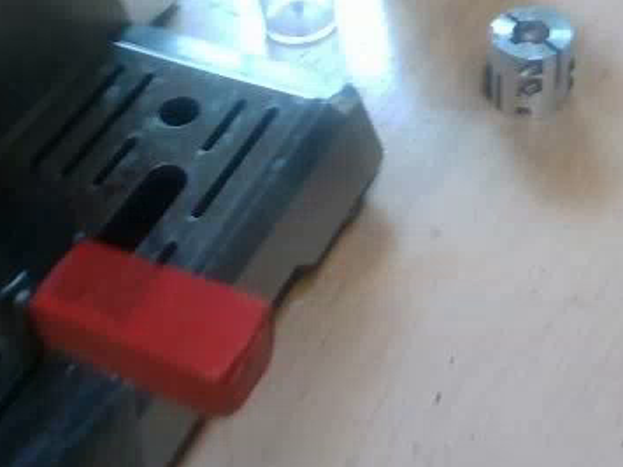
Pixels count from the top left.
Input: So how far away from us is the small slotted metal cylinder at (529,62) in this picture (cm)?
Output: 49.2
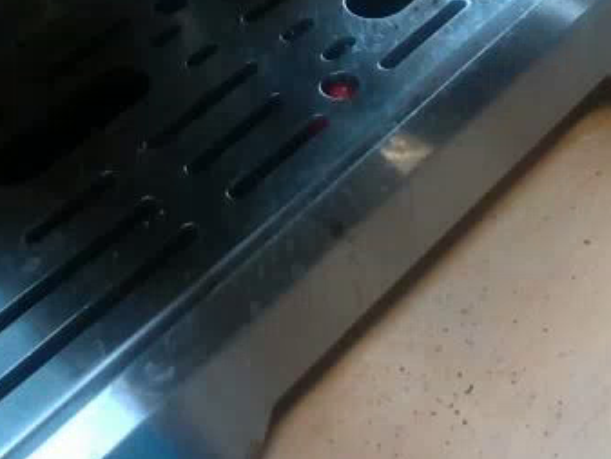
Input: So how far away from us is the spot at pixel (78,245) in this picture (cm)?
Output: 27.1
